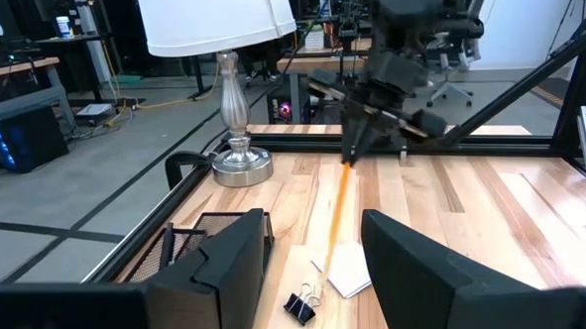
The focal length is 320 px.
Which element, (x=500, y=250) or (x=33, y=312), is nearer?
(x=33, y=312)

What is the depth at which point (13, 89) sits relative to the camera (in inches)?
126.18

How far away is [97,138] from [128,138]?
1.330 ft

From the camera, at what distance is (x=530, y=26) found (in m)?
4.259

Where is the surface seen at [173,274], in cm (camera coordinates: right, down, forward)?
(-2.4, 2.2, 6.2)

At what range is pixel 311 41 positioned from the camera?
2.777m

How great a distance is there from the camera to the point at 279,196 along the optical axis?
61.3 centimetres

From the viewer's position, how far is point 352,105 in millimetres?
399

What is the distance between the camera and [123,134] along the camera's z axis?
377.0 cm

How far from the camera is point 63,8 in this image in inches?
145.58

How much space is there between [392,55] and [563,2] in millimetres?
5416

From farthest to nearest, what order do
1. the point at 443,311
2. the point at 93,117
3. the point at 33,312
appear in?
the point at 93,117 → the point at 443,311 → the point at 33,312

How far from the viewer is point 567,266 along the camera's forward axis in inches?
16.12

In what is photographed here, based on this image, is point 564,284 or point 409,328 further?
point 564,284

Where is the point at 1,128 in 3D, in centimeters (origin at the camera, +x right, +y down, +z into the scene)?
(-259.8, -32.4, 277.3)

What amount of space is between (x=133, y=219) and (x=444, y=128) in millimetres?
2192

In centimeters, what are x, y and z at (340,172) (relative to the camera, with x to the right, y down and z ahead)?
(10.0, 1.8, 68.5)

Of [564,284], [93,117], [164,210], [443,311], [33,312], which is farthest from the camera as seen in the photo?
[93,117]

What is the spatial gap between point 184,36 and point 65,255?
193.6 cm

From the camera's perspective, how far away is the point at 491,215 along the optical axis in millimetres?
518

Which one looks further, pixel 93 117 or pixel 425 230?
pixel 93 117

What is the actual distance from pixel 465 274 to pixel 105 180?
3.100 meters

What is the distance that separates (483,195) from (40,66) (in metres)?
4.245
